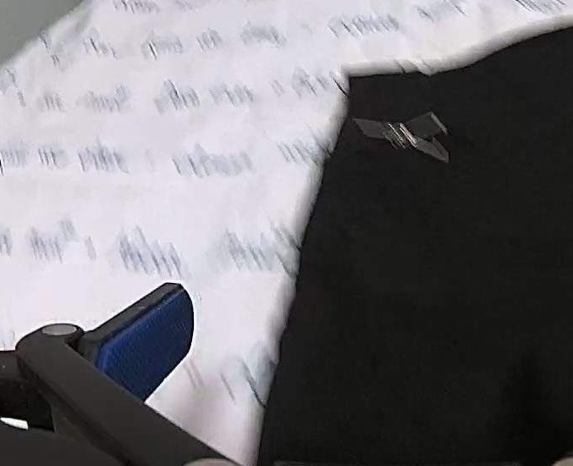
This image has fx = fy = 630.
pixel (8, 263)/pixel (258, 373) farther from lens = pixel (8, 263)
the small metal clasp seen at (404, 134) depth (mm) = 311
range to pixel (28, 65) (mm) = 487
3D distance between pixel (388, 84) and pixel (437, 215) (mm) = 106
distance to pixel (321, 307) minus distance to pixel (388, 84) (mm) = -87
